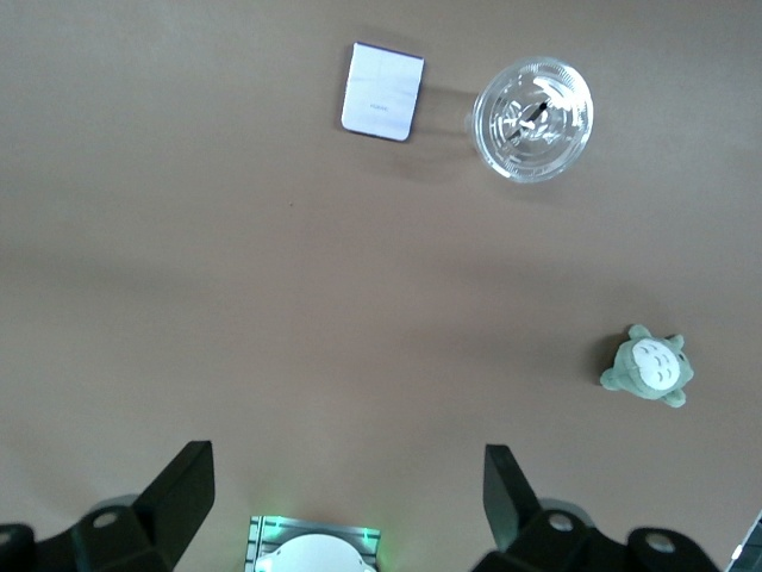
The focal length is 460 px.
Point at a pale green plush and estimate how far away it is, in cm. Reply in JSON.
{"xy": [651, 368], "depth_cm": 55.2}
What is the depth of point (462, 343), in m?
0.60
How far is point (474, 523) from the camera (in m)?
0.70
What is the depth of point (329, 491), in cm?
66.8
